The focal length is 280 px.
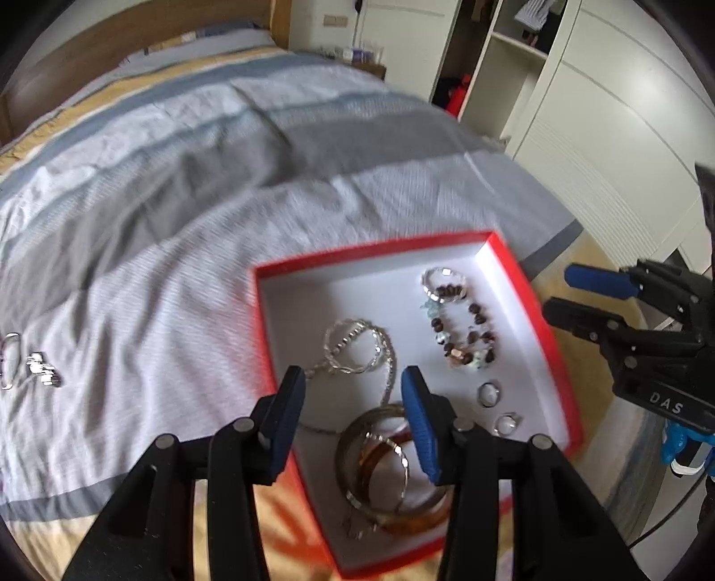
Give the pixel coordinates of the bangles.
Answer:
[389, 469]

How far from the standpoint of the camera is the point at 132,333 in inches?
6.40

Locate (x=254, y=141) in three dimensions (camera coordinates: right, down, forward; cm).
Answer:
(-12.9, -20.5, 29.3)

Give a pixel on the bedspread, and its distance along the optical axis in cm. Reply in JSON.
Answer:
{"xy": [187, 188], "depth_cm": 24.0}

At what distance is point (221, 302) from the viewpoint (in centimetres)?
18.6

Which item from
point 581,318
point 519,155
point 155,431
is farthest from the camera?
point 519,155

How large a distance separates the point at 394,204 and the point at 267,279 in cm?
15.5

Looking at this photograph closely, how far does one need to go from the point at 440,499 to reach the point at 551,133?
45.92 inches

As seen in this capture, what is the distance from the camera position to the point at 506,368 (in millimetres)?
199

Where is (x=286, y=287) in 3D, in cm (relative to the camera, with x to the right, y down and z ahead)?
(-4.8, -1.0, 19.2)

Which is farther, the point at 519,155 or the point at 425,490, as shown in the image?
the point at 519,155

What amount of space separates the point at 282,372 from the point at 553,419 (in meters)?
0.224

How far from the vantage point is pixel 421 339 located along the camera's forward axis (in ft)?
0.654

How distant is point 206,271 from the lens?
19.5 cm

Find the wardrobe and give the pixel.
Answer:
[625, 111]

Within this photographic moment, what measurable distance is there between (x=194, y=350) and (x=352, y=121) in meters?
0.388

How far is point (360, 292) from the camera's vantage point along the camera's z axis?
20.9 cm

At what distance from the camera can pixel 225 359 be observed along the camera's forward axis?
16.7cm

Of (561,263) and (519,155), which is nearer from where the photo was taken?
(561,263)

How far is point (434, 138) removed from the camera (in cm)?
36.0
